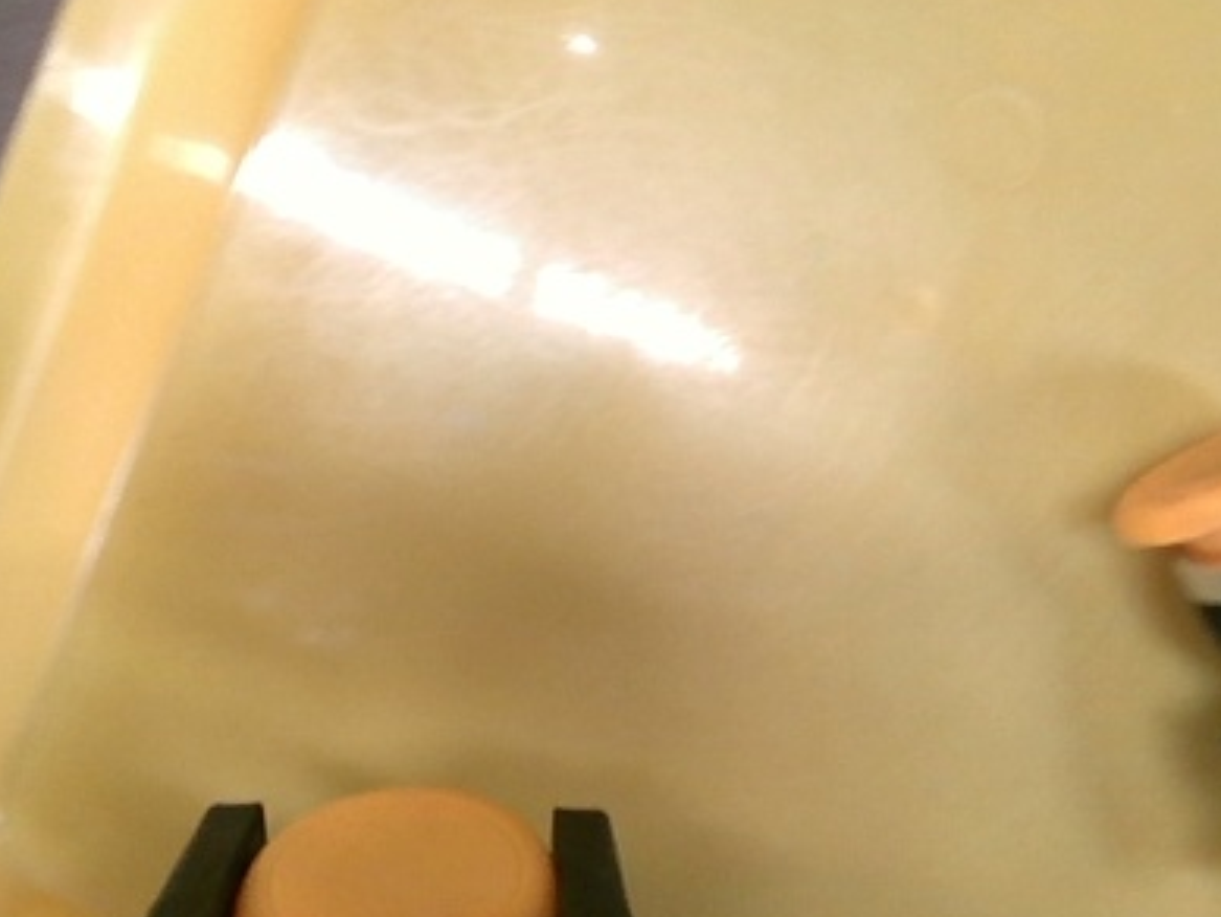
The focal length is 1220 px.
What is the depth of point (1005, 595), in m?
0.196
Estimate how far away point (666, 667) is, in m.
0.196
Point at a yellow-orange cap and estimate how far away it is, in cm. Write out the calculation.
Pixel: (400, 909)
Edge pixels: (236, 915), (554, 915)
Apparent size = 554 − 236 = 318 px
Real size ≈ 3.4 cm
Distance = focal length × real size / apparent size = 1220 × 3.4 / 318 = 13.0 cm
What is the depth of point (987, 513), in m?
0.195
